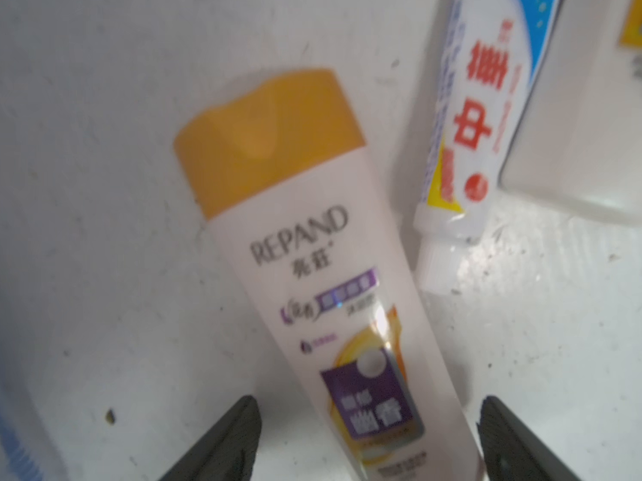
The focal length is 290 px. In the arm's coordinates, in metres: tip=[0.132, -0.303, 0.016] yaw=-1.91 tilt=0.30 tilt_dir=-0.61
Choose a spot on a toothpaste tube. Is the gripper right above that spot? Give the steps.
Toothpaste tube: pixel (475, 122)
Where the gripper would land: (356, 406)
Offset right in the picture ≈ 0.028 m
Offset up in the picture ≈ 0.082 m
Picture right, in the arm's axes = (cos(yaw), sin(yaw)) = (cos(-1.91), sin(-1.91)) = (-0.333, -0.943)
Picture up, in the arm's axes = (-sin(yaw), cos(yaw)) = (0.943, -0.333)
Move = offset right * picture right + offset up * picture up = 0.028 * (-0.333, -0.943) + 0.082 * (0.943, -0.333) = (0.068, -0.054) m
New position = tip + move = (0.132, -0.303) + (0.068, -0.054) = (0.200, -0.357) m
Distance to move = sqrt(0.068^2 + (-0.054)^2) = 0.087 m
Lined up (within 0.02 m)? 0.087 >= 0.02, so no
